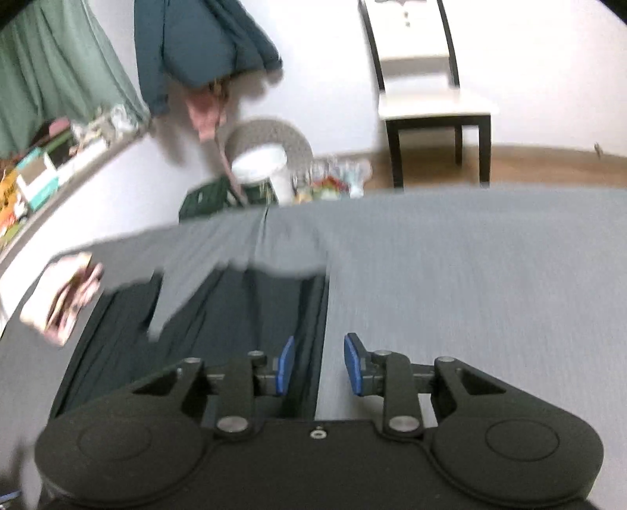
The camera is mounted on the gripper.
- Which one's further back, the spot at (455, 158) or the spot at (540, 295)?
A. the spot at (540, 295)
B. the spot at (455, 158)
- B
- Which one's further back, the spot at (291, 321) or the spot at (450, 401)?
A. the spot at (450, 401)
B. the spot at (291, 321)
- B
- Which one's further back, the spot at (141, 443) or the spot at (334, 267)?
A. the spot at (334, 267)
B. the spot at (141, 443)
- A
- For this image, determine the depth of the spot at (425, 269).
A. 24in
B. 10in
C. 15in
D. 38in
- B
- Determine the distance from the spot at (540, 295) to the spot at (291, 321).
A. 2in
B. 9in
C. 16in
D. 5in
- B
